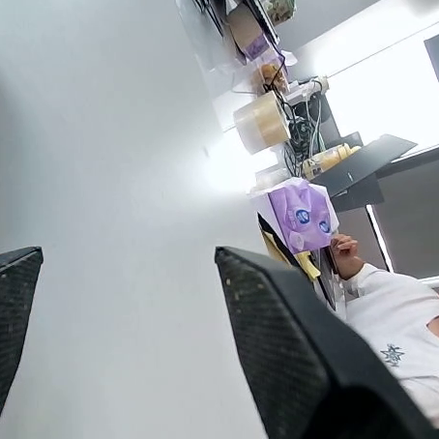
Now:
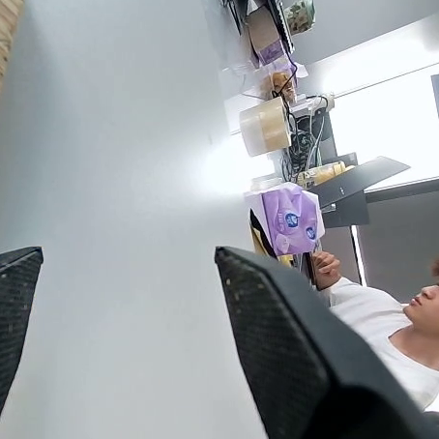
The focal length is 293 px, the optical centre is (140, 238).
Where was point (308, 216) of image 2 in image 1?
[319, 209]
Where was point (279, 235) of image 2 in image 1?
[292, 233]
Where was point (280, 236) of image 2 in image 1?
[293, 233]
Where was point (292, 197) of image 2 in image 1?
[300, 193]
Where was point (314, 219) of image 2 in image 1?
[326, 211]
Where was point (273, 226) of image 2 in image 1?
[284, 224]
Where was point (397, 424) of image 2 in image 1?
on the gripper
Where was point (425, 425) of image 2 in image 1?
on the gripper
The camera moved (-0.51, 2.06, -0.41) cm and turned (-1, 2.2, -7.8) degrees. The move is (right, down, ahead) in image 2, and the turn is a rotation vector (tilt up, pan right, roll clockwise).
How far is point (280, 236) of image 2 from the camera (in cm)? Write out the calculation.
Match in image 1: (293, 233)
Lens distortion: small
Without the rotation = (293, 233) rotated by (1, -2.2, 7.8) degrees = (279, 248)
Shift in y = 248 − 236 = 12 px
Pixels from centre = 248 − 238 = 10 px
Depth = (focal length × move down − pixels from centre × move ahead) / shift = (293 × 2.06 − 10 × (-0.41)) / 12 = (603.58 − (-4.1)) / 12 = 607.68 / 12 = 50.6 cm
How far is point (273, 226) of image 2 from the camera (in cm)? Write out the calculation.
Match in image 1: (284, 224)
Lens distortion: small
Without the rotation = (284, 224) rotated by (1, -2.2, 7.8) degrees = (271, 238)
Shift in y = 238 − 226 = 12 px
Pixels from centre = 238 − 238 = 0 px
Depth = (focal length × move down − pixels from centre × move ahead) / shift = (293 × 2.06 − 0 × (-0.41)) / 12 = (603.58 − 0) / 12 = 603.58 / 12 = 50.3 cm
